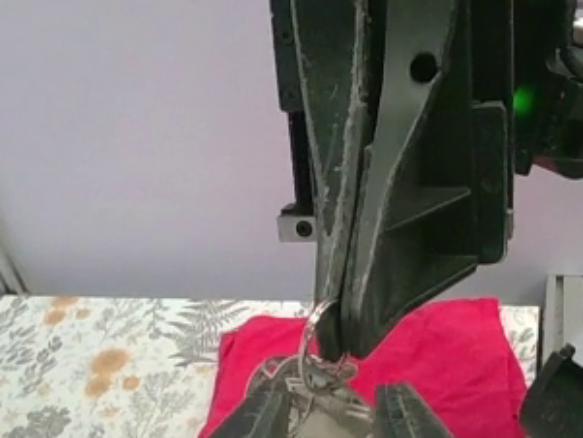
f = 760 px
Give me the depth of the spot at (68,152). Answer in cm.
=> 94.6 centimeters.
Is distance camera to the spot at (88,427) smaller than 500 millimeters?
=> No.
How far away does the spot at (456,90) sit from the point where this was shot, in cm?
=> 22.5 centimeters.
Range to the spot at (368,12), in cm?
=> 21.8 centimeters.
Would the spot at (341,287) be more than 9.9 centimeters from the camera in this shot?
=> Yes.
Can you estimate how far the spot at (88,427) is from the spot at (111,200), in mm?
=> 302 millimeters.
